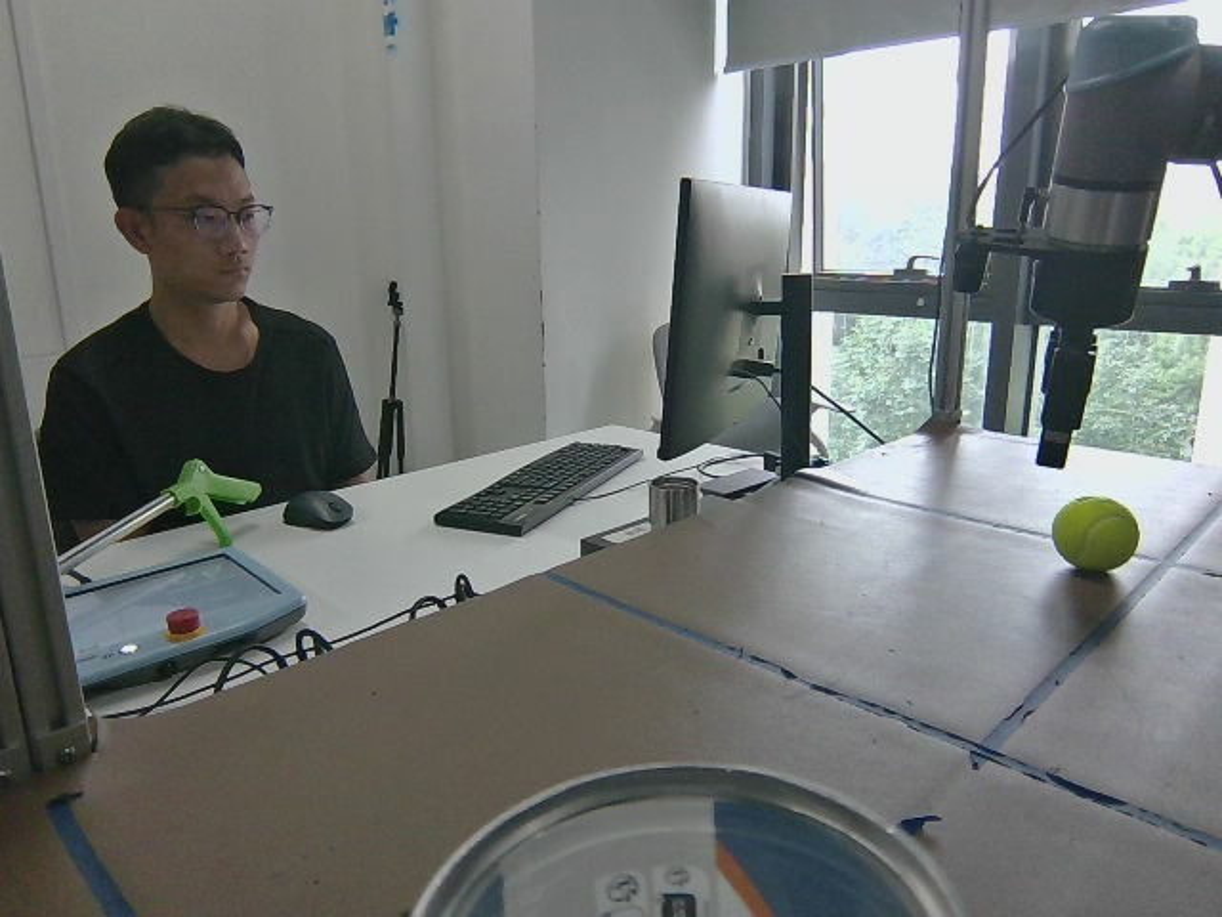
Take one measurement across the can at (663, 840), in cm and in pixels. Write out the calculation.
True size ≈ 22.6 cm
Opposite edges: (468, 840), (913, 840)
Apparent size = 913 − 468 = 445 px
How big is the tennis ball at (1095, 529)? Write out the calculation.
True size ≈ 6.2 cm
Opposite edges: (1095, 497), (1095, 570)
Apparent size = 570 − 497 = 73 px
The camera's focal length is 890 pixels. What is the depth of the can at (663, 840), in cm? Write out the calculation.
Distance = focal length × true size ÷ apparent size = 890 × 22.6 ÷ 445 = 45.2 cm
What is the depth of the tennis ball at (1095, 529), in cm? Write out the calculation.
Distance = focal length × true size ÷ apparent size = 890 × 6.2 ÷ 73 = 75.6 cm
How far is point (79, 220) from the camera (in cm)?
213.7
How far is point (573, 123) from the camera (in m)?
2.320
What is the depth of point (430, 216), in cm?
250.1
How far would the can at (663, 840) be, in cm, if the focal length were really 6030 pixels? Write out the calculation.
Distance = focal length × true size ÷ apparent size = 6030 × 22.6 ÷ 445 = 306.2 cm
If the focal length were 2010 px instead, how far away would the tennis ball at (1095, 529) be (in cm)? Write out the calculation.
Distance = focal length × true size ÷ apparent size = 2010 × 6.2 ÷ 73 = 170.7 cm
